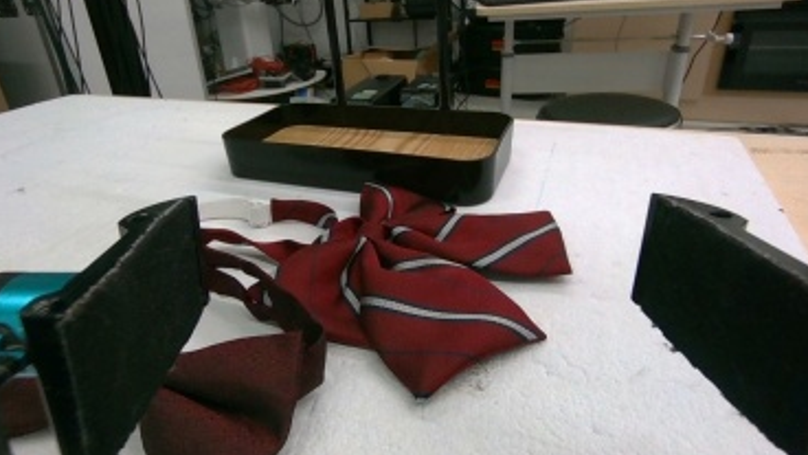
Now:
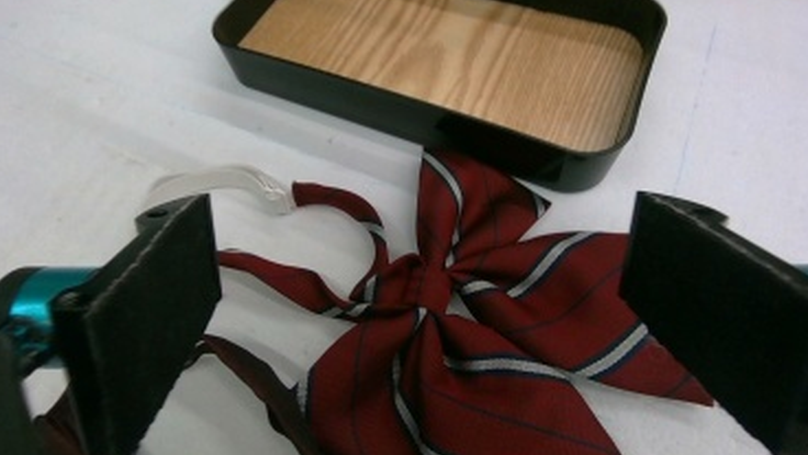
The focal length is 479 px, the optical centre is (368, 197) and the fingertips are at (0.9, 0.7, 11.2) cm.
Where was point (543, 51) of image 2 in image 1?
[445, 148]
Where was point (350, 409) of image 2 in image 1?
[309, 285]
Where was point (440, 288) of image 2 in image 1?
[377, 233]
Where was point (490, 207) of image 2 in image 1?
[412, 206]
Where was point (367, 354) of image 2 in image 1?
[323, 259]
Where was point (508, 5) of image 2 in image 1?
[421, 133]
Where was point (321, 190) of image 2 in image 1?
[292, 203]
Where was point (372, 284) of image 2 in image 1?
[327, 234]
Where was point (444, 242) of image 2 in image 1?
[380, 215]
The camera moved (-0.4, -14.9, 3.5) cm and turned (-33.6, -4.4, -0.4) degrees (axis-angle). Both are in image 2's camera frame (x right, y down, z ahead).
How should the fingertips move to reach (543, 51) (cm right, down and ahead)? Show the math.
In image 1: (445, 148)
Lens distortion: small
With the camera's turn undone = (445, 148) rotated by (33.6, 4.4, 0.4) degrees = (514, -201)
Shift in y = -201 - 51 = -252 px
Pixels from centre = -201 - 197 = -398 px
Depth = (focal length * move down - pixels from centre * move ahead) / shift = (479 * (-14.9) - (-398) * 3.5) / (-252) = (-7137.1 - (-1393)) / (-252) = -5744.1 / (-252) = 22.8 cm
Right of the camera = (x - centre x) * depth / focal length = (543 - 368) * 22.8 / 479 = 8.3 cm
Down from the camera = (y - centre y) * depth / focal length = (51 - 197) * 22.8 / 479 = -6.9 cm
From the fingertips = (right, down, depth) - fingertips = (8.3, -6.9, 22.8) - (0.9, 0.7, 11.2) = (7.4, -7.6, 11.6) cm
Would the fingertips close on that exact spot? no
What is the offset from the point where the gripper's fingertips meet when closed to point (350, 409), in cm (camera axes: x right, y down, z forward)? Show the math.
In image 1: (309, 285)
Lens distortion: small
With the camera's turn undone = (309, 285) rotated by (33.6, 4.4, 0.4) degrees = (345, -8)
Shift in y = -8 - 409 = -417 px
Pixels from centre = -8 - 197 = -205 px
Depth = (focal length * move down - pixels from centre * move ahead) / shift = (479 * (-14.9) - (-205) * 3.5) / (-417) = (-7137.1 - (-717.5)) / (-417) = -6419.6 / (-417) = 15.4 cm
Right of the camera = (x - centre x) * depth / focal length = (350 - 368) * 15.4 / 479 = -0.6 cm
Down from the camera = (y - centre y) * depth / focal length = (409 - 197) * 15.4 / 479 = 6.8 cm
From the fingertips = (right, down, depth) - fingertips = (-0.6, 6.8, 15.4) - (0.9, 0.7, 11.2) = (-1.5, 6.1, 4.2) cm
Would the fingertips close on that exact spot? no
